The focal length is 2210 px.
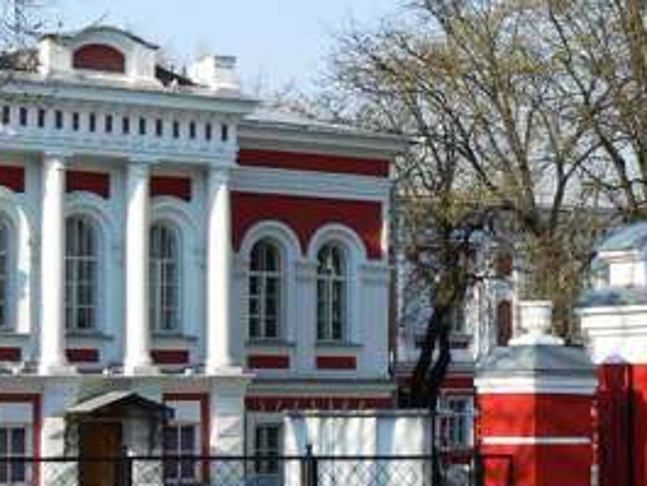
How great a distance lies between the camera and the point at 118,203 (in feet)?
141

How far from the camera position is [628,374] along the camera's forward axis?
23.7 m

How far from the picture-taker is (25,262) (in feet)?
137

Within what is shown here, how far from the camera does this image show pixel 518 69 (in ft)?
144

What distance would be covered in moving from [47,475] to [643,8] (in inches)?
542

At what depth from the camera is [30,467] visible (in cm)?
4114

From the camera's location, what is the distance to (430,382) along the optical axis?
54400 millimetres

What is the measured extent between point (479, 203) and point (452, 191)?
1.33 metres

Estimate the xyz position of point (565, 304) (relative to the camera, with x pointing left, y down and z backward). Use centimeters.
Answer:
(-468, 118, -4293)

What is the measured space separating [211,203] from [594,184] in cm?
757

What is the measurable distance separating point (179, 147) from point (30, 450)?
21.7ft

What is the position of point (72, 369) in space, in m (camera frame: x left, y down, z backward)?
(4.74, 2.39, -41.52)

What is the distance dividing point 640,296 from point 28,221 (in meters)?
20.3

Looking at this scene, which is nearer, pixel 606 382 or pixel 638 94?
pixel 606 382

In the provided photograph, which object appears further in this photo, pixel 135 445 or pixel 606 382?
pixel 135 445

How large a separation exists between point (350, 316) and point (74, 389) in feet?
25.8

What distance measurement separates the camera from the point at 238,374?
4380 cm

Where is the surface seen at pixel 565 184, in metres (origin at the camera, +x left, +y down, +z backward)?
(-4.92, -1.19, -45.07)

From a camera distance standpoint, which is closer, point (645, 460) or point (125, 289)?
point (645, 460)

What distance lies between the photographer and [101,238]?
43.2 m

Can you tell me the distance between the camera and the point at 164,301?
44.4 m
